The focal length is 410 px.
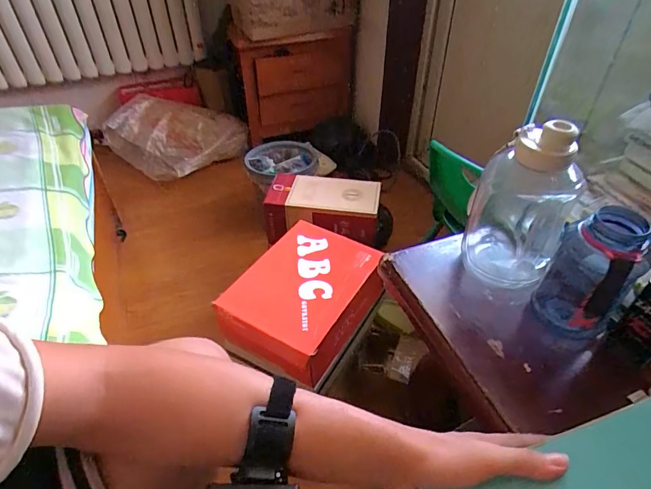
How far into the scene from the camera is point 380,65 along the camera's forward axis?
1.583 metres

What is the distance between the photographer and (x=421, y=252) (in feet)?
2.179

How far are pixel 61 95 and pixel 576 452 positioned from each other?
194.4 centimetres

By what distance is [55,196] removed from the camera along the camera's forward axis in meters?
0.912

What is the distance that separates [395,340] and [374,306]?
128mm

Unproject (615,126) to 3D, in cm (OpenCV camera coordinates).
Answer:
(46.1, -18.8, 64.7)

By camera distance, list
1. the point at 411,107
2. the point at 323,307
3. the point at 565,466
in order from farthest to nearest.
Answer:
the point at 411,107
the point at 323,307
the point at 565,466

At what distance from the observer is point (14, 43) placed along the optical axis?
4.919ft

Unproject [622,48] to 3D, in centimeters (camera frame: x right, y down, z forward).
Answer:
(40.2, -26.5, 55.1)

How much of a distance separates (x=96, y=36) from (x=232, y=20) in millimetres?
587

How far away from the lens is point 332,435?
12.81 inches

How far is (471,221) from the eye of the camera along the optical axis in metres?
0.619

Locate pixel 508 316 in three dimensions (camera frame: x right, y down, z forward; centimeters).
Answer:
(27.1, 10.7, 60.1)

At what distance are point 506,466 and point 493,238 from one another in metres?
0.420

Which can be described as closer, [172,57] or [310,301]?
[310,301]

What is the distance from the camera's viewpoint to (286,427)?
321 mm

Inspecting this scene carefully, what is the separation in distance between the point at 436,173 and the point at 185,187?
41.69 inches

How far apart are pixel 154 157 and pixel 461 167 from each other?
123.4cm

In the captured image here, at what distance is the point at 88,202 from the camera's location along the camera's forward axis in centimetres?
99.5

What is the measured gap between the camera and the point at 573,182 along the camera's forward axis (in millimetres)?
503

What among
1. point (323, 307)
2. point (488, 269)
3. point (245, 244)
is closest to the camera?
point (488, 269)

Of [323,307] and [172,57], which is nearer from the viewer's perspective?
[323,307]

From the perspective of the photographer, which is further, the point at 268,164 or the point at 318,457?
the point at 268,164
